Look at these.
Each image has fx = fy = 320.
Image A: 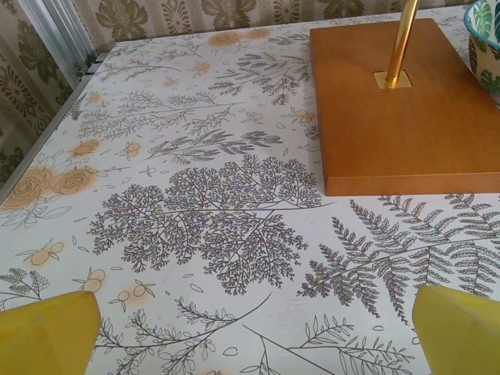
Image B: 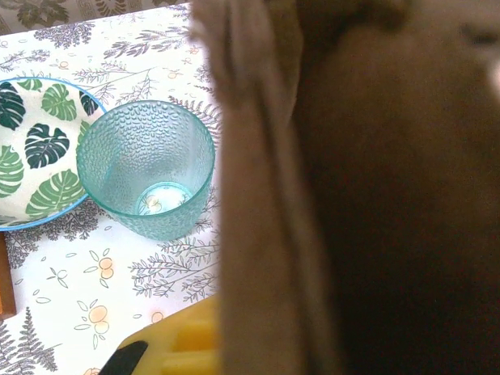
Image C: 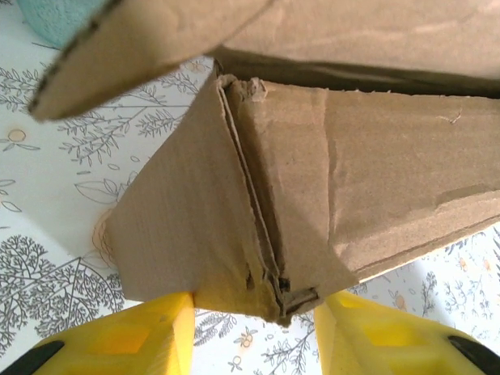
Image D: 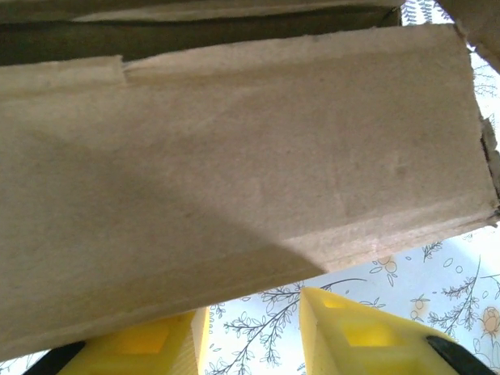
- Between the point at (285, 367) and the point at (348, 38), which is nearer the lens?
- the point at (348, 38)
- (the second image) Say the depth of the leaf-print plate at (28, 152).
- 0.260 m
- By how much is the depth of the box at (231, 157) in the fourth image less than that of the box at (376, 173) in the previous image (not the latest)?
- 0.026 m
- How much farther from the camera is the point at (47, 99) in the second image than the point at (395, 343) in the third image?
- 0.176 m
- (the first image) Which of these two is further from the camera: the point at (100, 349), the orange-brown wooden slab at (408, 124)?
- the orange-brown wooden slab at (408, 124)
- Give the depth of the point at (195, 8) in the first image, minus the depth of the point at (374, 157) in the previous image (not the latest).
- 0.311 m
